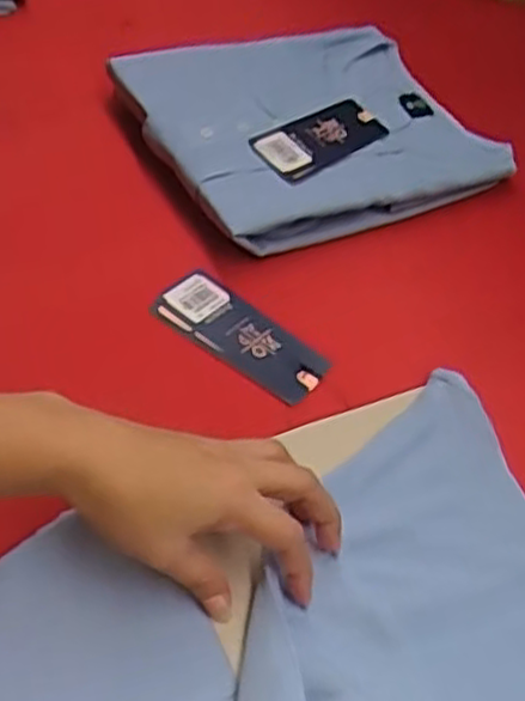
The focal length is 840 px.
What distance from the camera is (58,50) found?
72.1 cm

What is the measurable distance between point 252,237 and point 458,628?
11.43 inches

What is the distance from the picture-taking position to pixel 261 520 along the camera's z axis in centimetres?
40.5

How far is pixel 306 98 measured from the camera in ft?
2.18

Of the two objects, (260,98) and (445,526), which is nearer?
(445,526)

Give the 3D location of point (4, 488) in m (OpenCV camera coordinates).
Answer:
(-0.115, 0.062, 0.370)

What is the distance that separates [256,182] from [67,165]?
18.8cm

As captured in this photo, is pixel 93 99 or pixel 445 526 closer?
pixel 445 526

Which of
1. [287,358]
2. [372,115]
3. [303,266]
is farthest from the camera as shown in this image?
[372,115]

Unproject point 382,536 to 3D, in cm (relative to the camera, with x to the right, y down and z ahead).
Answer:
(6.6, 10.3, 45.9)

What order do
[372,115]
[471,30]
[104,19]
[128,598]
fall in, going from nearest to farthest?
[128,598]
[372,115]
[104,19]
[471,30]

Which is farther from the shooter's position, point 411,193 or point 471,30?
point 471,30

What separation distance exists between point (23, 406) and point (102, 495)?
0.05 meters

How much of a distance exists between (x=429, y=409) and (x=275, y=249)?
16.4 cm

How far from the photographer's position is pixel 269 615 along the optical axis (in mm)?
417

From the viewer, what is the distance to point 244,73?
65.7 cm

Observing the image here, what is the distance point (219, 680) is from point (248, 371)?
206 millimetres

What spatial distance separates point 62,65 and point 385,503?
0.47 m

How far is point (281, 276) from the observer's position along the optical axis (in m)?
0.60

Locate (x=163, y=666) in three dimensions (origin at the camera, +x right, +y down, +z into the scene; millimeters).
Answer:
(-49, 156, 405)

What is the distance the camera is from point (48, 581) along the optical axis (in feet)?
1.38

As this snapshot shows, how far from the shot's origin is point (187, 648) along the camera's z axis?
41.2 cm

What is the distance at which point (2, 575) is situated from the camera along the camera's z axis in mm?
418
